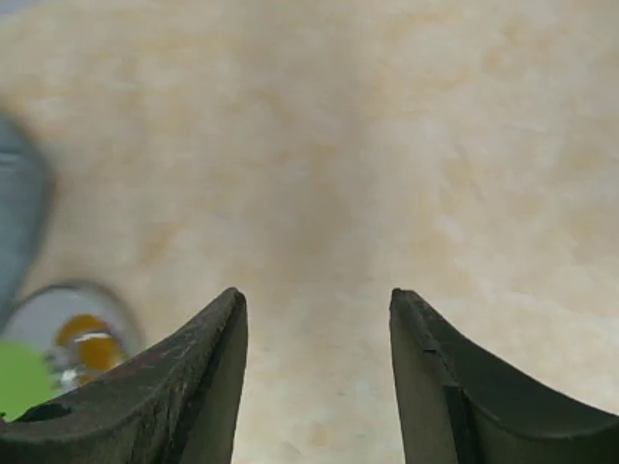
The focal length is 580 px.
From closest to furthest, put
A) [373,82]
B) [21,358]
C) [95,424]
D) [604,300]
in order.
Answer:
1. [95,424]
2. [21,358]
3. [604,300]
4. [373,82]

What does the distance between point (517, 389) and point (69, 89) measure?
0.538m

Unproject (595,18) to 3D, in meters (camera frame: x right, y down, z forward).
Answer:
(0.200, -0.149, 0.392)

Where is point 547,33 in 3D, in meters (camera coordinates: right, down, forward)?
(0.169, -0.142, 0.402)

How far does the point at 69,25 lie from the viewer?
538 millimetres

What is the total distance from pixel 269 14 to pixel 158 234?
0.676 feet

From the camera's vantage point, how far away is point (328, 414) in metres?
0.444

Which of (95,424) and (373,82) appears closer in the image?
(95,424)

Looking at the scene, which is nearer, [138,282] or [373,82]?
[373,82]

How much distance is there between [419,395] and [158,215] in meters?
0.425

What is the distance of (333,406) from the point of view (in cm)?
44.3

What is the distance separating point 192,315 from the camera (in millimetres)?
486

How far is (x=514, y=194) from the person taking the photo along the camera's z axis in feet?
1.332

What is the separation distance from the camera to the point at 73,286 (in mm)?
512

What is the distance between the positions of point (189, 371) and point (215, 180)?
400 millimetres

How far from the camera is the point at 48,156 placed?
0.539m

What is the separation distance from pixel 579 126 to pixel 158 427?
1.295 ft

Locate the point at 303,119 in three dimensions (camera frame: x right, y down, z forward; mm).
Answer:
(-4, -89, 460)

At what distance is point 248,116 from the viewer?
476 millimetres

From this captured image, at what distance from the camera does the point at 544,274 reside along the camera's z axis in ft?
1.305

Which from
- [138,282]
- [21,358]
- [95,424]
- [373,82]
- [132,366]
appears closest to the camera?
[95,424]

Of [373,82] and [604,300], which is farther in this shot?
[373,82]

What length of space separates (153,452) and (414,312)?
6.7 centimetres
